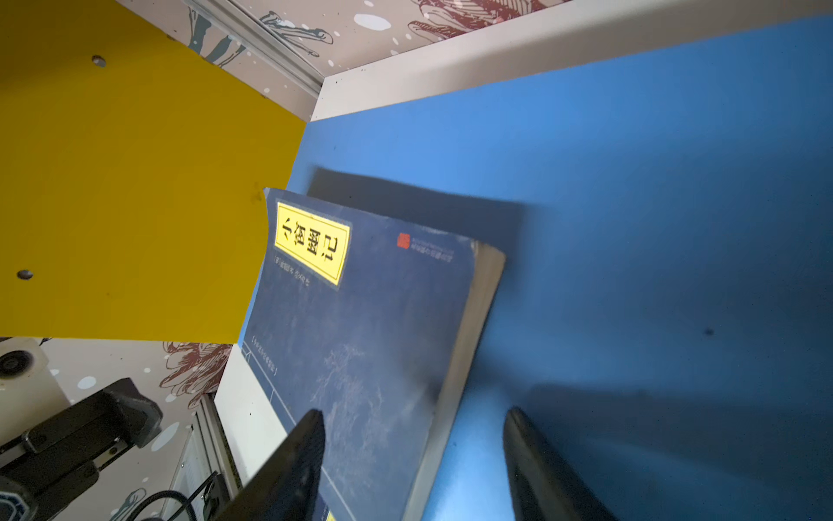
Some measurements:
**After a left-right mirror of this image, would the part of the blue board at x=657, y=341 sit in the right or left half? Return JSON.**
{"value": "left"}

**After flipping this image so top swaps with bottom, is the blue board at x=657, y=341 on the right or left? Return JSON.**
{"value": "right"}

